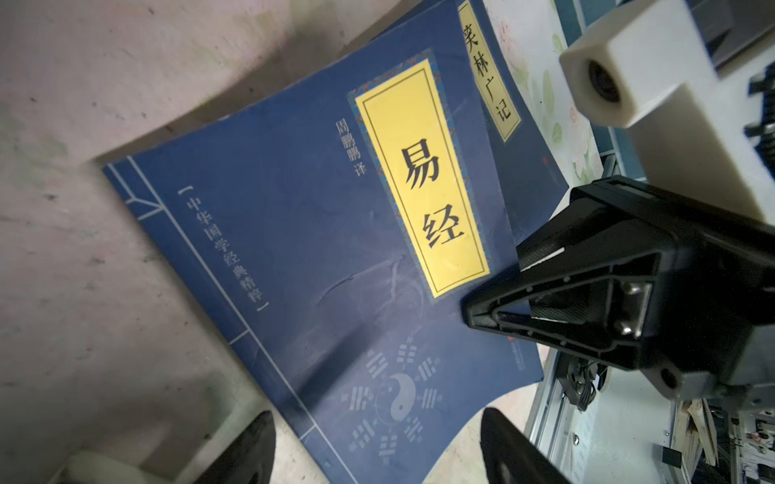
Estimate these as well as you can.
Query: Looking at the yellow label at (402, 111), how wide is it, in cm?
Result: approx. 3 centimetres
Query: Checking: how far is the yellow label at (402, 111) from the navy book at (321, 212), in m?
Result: approx. 0.05 metres
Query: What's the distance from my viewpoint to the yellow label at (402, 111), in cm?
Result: approx. 11 centimetres
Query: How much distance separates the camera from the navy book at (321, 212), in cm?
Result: approx. 11 centimetres
